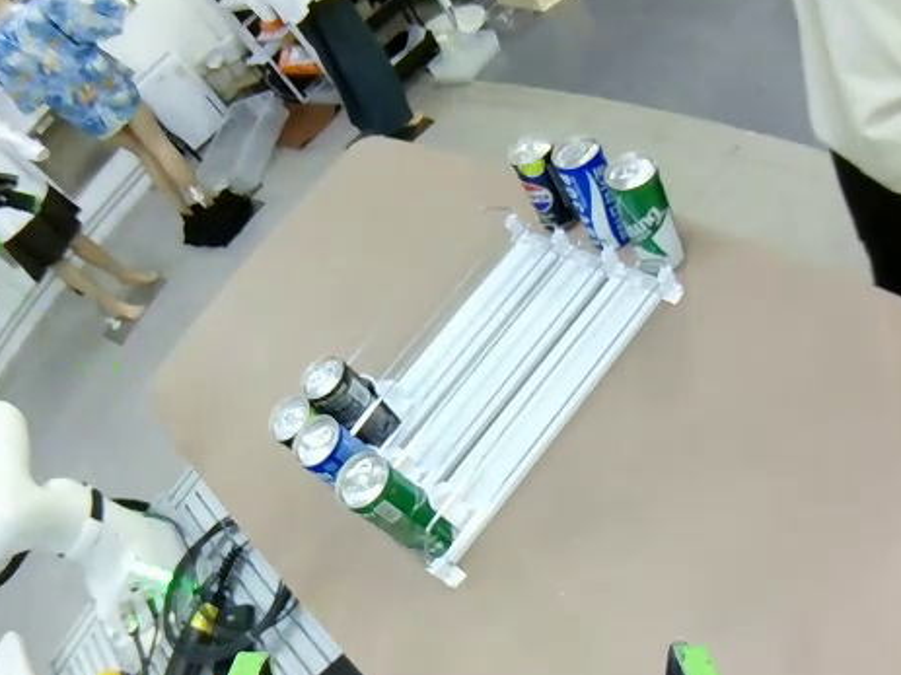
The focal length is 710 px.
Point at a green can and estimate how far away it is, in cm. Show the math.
Pixel: (372, 487)
Edge pixels: (379, 528), (415, 484)
Apparent size = √((415 - 379)² + (528 - 484)²) = 57 px
Actual size ≈ 4.8 cm
Distance from the camera = focal length · actual size / apparent size = 710 · 4.8 / 57 = 59.8 cm
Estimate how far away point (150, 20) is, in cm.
353.3
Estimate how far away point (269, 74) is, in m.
3.324
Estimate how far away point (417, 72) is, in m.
3.036
